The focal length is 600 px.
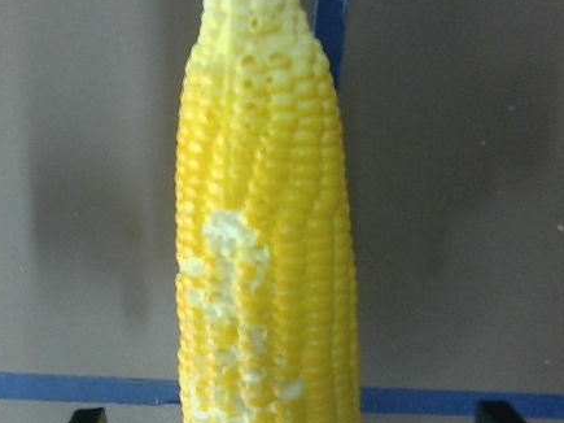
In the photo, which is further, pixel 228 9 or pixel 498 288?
pixel 498 288

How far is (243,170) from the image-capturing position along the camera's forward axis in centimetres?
13.6

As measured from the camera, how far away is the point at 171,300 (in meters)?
0.19

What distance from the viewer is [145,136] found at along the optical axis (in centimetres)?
17.8

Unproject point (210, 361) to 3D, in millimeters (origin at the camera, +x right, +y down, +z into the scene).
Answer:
(-17, 37, 146)

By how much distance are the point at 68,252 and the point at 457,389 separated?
0.14 meters

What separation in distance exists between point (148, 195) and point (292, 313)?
0.07 meters

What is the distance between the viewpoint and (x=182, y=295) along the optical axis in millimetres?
150

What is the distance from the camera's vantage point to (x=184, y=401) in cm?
15.7

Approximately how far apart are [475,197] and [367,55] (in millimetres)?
56

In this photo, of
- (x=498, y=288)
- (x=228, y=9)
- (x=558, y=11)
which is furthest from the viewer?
(x=498, y=288)

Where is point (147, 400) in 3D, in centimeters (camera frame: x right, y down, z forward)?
(-4.6, 6.4, 20.2)

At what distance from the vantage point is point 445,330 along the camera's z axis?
0.667ft

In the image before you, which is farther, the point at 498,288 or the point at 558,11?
the point at 498,288

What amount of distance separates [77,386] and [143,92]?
10.1cm

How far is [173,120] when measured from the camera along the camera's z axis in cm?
17.8

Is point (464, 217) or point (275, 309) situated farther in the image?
point (464, 217)

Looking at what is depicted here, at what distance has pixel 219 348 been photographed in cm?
14.5

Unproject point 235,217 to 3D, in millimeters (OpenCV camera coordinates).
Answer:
(-11, 1, 138)

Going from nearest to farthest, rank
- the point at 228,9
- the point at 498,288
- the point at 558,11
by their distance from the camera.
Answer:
1. the point at 228,9
2. the point at 558,11
3. the point at 498,288

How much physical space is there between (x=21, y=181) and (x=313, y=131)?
9.6 centimetres

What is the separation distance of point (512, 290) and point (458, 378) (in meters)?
0.04

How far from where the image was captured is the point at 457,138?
18.5 centimetres
